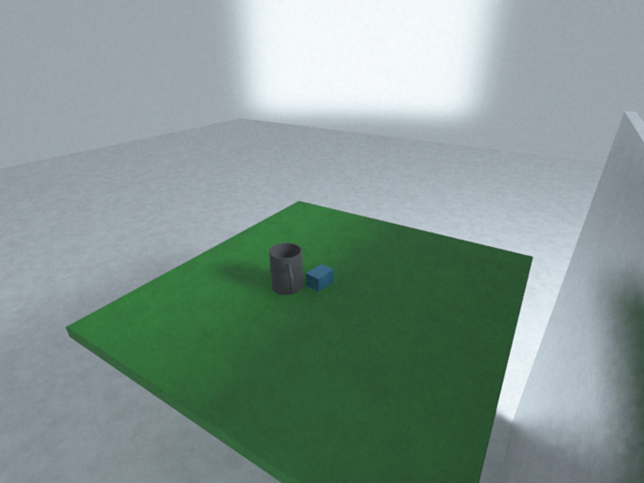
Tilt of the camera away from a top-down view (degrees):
62°
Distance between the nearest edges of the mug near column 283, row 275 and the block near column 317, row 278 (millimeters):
8 mm
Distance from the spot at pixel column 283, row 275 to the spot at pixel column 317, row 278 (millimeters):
80 mm
